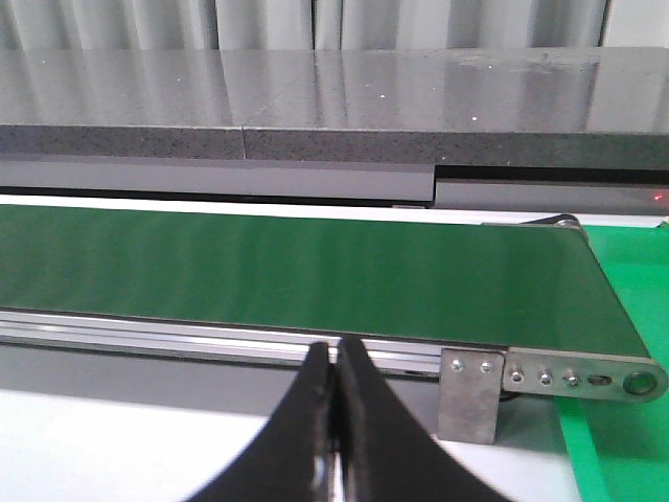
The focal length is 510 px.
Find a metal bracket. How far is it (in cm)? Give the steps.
Position in the image: (470, 384)
Endpoints: (440, 392), (498, 398)
Size in the image = √((498 - 440)² + (398 - 392)²) = 58 px
Real size ≈ 3.3 cm
Distance = focal length · real size / size in the image = 510 · 3.3 / 58 = 29.0 cm
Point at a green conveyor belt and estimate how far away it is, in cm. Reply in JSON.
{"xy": [621, 454], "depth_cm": 30.3}
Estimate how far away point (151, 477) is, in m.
0.30
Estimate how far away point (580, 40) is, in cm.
111.0
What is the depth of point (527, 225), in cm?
41.7
